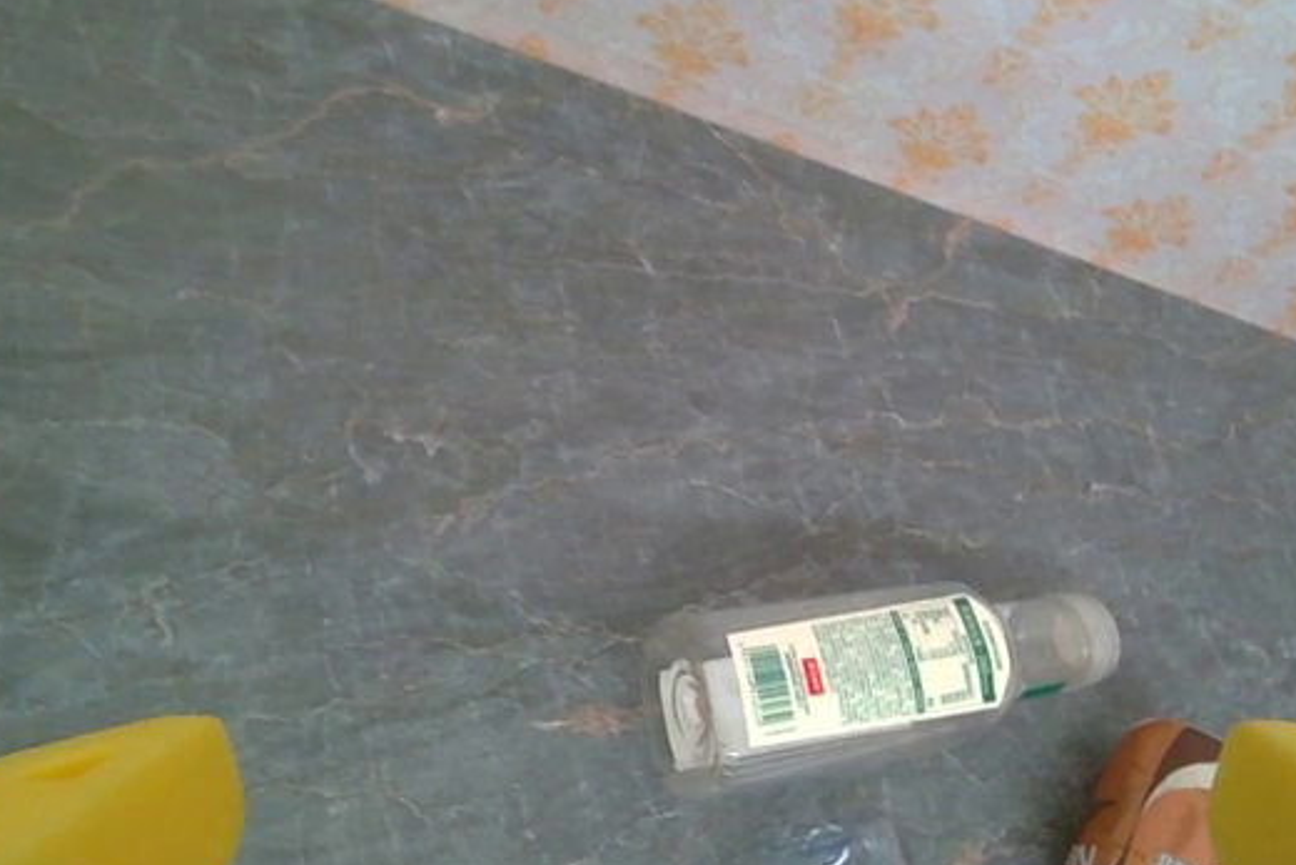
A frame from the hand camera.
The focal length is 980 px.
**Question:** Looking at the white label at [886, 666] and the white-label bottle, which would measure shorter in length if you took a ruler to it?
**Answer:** The white label.

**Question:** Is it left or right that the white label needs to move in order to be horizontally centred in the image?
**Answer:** Left.

